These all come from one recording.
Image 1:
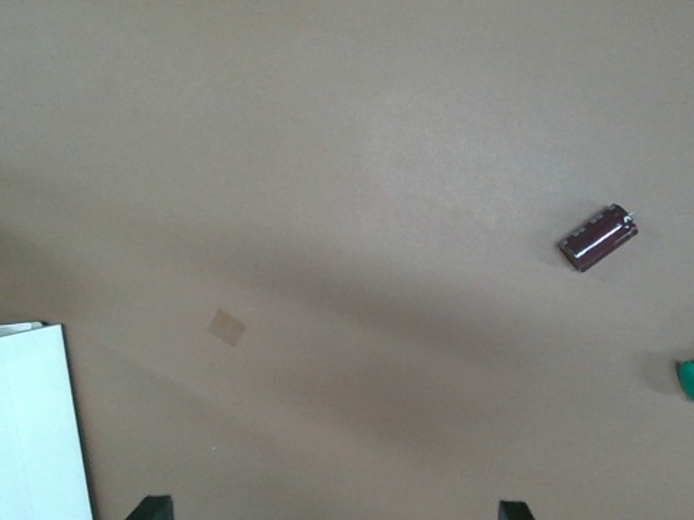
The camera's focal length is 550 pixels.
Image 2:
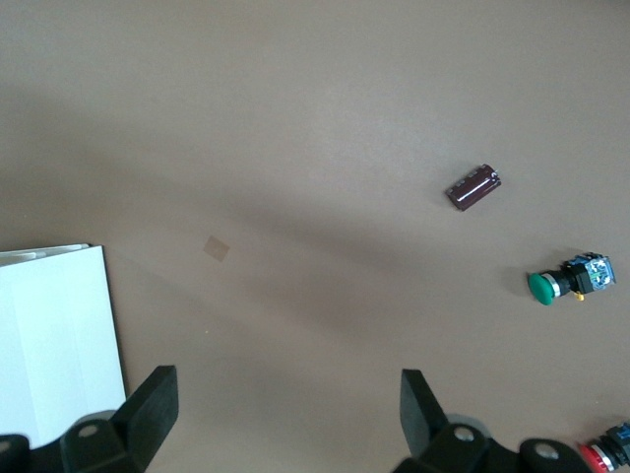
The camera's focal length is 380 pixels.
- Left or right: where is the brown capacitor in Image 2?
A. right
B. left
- A.
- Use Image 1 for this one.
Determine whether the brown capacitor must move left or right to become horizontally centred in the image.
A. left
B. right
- A.
